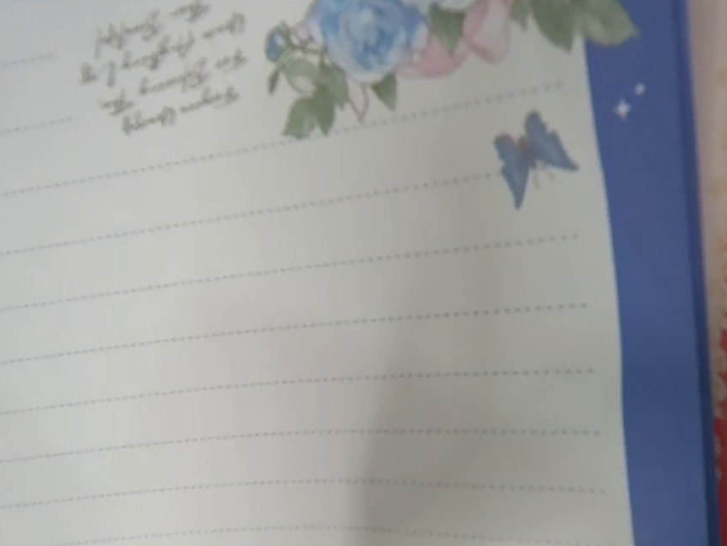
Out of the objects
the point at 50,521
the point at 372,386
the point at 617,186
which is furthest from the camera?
the point at 50,521

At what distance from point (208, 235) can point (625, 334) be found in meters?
0.071

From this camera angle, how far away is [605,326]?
3.18 inches

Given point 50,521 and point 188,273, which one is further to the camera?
point 50,521

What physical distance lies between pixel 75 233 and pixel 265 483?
0.170 feet

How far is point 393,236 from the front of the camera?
94mm

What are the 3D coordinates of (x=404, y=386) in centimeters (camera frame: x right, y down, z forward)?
(0.7, 1.8, 9.9)

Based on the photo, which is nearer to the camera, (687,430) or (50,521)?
(687,430)

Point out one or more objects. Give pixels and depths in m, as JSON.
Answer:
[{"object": "blue sheet", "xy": [237, 327], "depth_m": 0.109}]

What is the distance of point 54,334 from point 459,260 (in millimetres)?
77

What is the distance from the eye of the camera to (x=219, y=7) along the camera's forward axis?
9.8 cm

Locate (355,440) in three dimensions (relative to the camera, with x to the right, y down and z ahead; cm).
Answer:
(-0.1, 2.8, 10.5)

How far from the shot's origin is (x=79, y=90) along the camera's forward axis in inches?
4.33

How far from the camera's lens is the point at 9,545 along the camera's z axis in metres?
0.134

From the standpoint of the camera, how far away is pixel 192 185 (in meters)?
0.106

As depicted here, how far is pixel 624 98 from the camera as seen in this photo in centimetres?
7.4

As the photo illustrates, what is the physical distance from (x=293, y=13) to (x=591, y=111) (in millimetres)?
46

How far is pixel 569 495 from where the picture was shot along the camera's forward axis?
88mm
